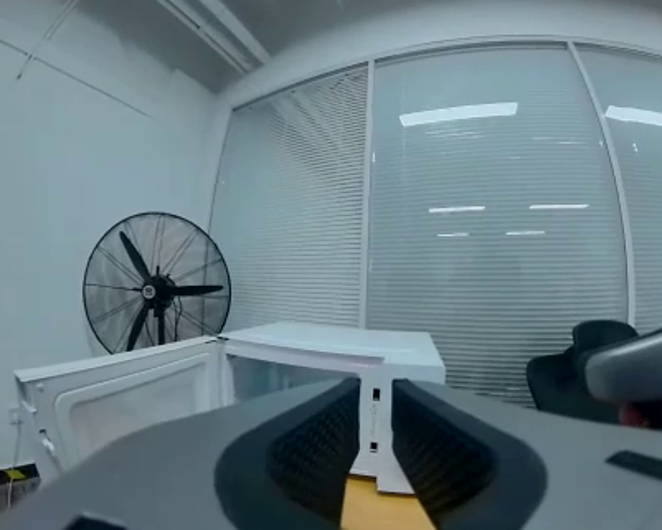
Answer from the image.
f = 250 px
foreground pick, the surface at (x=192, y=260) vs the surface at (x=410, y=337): surface at (x=410, y=337)
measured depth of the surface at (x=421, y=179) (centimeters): 97
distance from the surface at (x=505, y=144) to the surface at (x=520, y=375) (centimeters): 93
